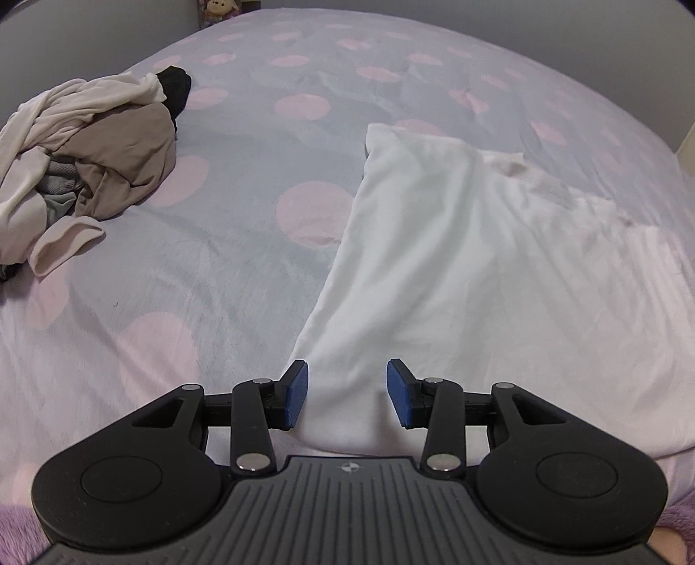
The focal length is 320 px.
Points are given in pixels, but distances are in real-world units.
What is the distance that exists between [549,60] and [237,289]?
1481 mm

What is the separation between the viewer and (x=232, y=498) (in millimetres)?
50

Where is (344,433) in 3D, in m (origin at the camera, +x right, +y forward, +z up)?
(-0.004, 0.179, -0.084)

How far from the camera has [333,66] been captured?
43.5cm

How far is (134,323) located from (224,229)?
0.335 feet

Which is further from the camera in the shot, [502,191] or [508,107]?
[508,107]

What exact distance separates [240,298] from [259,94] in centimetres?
31.9

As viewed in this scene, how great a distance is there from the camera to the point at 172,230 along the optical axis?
0.237 meters

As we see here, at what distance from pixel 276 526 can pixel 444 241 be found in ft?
0.803

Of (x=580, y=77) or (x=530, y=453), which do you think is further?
(x=580, y=77)

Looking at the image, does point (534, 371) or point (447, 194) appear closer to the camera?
point (534, 371)

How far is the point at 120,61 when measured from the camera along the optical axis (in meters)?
0.480

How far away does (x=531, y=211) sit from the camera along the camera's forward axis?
0.292m

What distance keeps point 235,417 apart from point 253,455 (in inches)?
0.69

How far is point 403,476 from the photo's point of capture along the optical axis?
2.29 inches

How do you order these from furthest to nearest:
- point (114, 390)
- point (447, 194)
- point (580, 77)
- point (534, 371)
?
point (580, 77)
point (447, 194)
point (534, 371)
point (114, 390)

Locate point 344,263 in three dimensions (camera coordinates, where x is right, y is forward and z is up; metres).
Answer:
(-0.004, 0.233, 0.021)

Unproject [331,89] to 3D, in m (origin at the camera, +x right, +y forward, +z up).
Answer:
(-0.027, 0.385, 0.281)

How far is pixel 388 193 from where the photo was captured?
10.86 inches

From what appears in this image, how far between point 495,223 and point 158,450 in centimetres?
30.1

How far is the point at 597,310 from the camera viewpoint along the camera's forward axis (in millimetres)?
240

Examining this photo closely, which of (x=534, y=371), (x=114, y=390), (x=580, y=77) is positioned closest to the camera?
(x=114, y=390)

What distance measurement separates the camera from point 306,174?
11.10 inches
